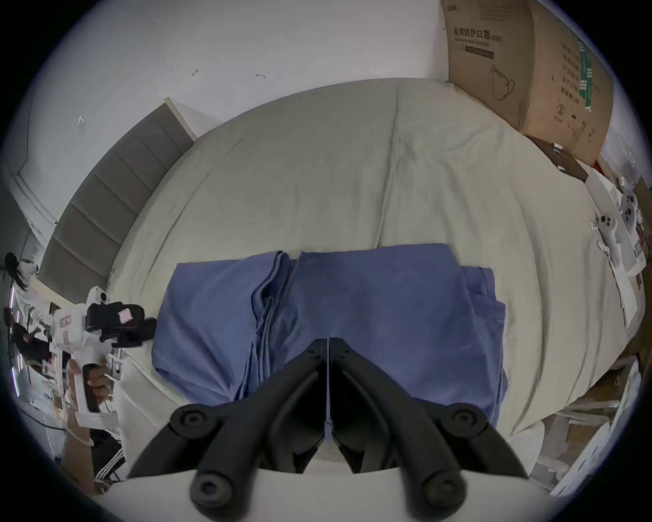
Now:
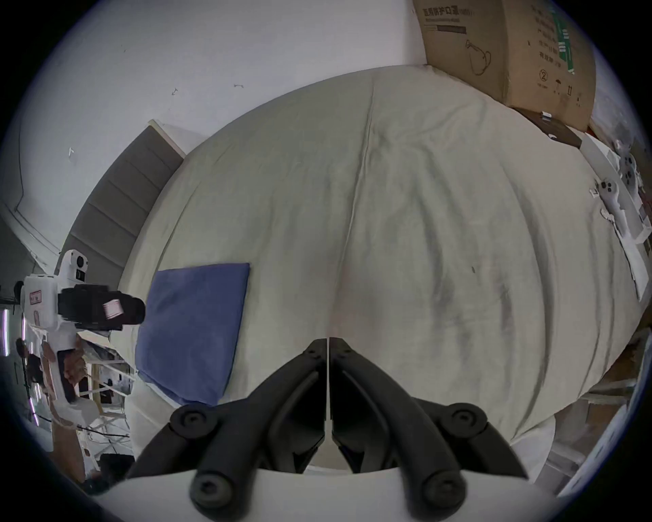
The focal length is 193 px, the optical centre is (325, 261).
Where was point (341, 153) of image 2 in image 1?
[368, 158]
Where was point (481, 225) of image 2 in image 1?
[493, 244]
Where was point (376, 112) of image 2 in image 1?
[401, 123]
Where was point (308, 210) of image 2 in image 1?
[335, 209]
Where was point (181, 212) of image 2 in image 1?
[191, 195]
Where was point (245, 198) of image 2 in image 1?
[265, 189]
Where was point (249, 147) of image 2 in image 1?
[269, 138]
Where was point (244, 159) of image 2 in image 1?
[263, 149]
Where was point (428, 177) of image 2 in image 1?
[450, 193]
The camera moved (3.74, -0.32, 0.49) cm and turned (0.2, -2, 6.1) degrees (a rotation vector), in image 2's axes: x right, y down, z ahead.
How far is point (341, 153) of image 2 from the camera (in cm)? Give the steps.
Match in image 1: (368, 158)
Lens distortion: too large to triangulate
Depth by eye ≈ 28.5 cm
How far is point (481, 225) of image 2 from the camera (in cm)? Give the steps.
Match in image 1: (493, 244)
Lens distortion: too large to triangulate
Depth by eye ≈ 16.2 cm
